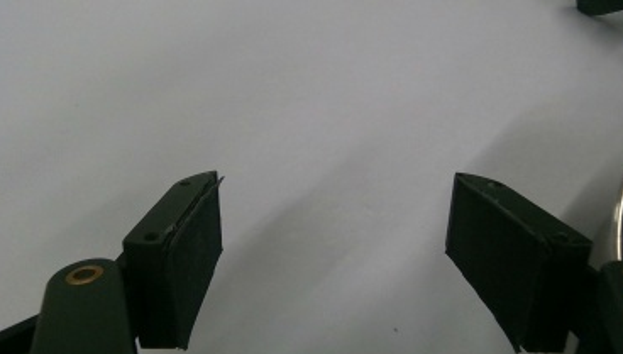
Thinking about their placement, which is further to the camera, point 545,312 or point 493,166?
point 493,166

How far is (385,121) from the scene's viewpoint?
15.8 centimetres

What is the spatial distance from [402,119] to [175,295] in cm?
12.1

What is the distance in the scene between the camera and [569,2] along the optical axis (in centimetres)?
19.6

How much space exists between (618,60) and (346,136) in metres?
0.149

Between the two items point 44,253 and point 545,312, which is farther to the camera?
point 44,253

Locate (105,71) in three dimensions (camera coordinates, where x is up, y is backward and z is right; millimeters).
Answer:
(44, -150, -86)

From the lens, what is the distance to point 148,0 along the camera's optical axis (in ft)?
0.540

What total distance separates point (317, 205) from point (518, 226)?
7.8 cm

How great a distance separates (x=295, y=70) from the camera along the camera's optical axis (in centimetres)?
16.1

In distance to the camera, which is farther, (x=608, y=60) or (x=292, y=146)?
(x=608, y=60)

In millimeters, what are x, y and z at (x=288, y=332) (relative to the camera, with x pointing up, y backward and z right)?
(-54, -126, -8)

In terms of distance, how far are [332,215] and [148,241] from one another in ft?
0.273

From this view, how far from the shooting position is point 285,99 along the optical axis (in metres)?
0.156

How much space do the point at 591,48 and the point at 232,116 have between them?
181 mm

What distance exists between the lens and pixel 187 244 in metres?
0.076

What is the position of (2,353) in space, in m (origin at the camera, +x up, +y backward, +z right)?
(-0.029, -0.059, -0.051)

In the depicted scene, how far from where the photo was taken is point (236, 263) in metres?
0.131

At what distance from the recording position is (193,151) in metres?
0.143

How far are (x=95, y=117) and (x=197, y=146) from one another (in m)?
0.042

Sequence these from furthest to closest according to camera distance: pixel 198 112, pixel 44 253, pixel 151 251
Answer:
pixel 198 112
pixel 44 253
pixel 151 251

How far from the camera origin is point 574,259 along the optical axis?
6.8cm

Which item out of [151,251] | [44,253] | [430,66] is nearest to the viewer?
[151,251]
